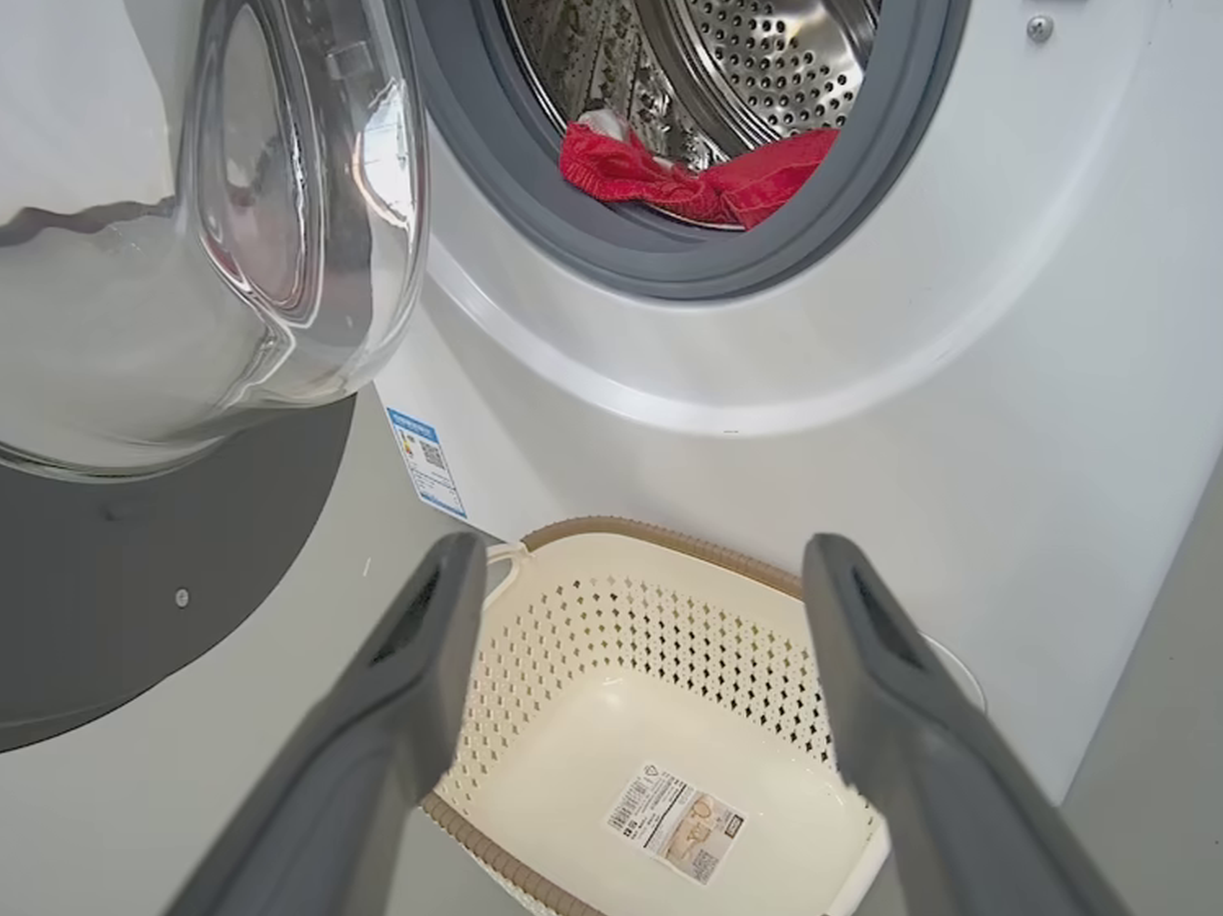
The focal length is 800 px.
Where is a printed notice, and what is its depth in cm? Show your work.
Pixel: (673, 822)
Edge pixels: (624, 790), (726, 852)
Span in the image = sqrt((726 - 624)^2 + (852 - 790)^2) = 119 px
True span: about 8.2 cm
Depth = focal length * true span / span in the image = 800 * 8.2 / 119 = 55.1 cm
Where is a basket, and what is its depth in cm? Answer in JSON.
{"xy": [644, 694], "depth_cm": 63.6}
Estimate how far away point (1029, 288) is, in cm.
32.4
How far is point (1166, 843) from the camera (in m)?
0.504
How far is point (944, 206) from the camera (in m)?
0.347
